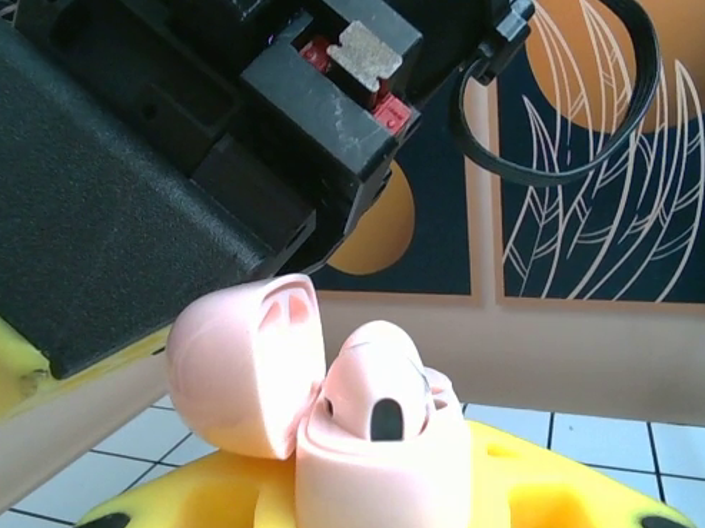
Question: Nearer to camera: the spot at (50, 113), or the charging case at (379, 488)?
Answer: Of the charging case at (379, 488) and the spot at (50, 113), the one nearer the lens is the charging case at (379, 488).

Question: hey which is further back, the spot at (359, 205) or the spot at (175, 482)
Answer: Between the spot at (175, 482) and the spot at (359, 205), the one that lies farther from the camera is the spot at (359, 205).

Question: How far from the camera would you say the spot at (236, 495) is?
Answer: The spot at (236, 495) appears at a camera distance of 7.0 cm.

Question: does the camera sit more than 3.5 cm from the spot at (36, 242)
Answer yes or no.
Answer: Yes

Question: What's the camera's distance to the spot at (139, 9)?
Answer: The spot at (139, 9) sits 9.3 cm from the camera.

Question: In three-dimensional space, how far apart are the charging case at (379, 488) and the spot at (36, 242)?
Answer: The direct distance between the charging case at (379, 488) and the spot at (36, 242) works out to 6.5 cm.

